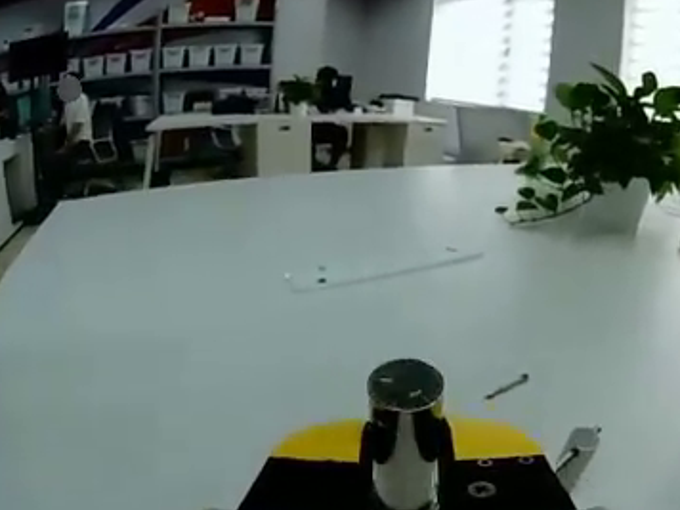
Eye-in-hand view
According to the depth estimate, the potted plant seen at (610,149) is 67.1 centimetres from the camera.
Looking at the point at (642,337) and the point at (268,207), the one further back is the point at (268,207).
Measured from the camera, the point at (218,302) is 46.1 centimetres away.
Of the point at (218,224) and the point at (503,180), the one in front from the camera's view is the point at (218,224).
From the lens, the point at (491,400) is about 31.2 centimetres away.
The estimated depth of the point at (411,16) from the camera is 419.8 centimetres.
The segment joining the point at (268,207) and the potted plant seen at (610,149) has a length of 71.4 centimetres.
